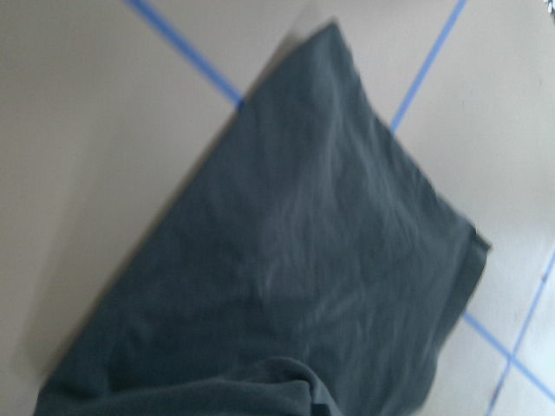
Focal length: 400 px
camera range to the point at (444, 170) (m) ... 0.460
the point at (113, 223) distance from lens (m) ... 0.276
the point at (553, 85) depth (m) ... 0.568
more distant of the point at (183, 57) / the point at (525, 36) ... point at (525, 36)
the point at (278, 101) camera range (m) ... 0.327
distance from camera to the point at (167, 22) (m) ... 0.281
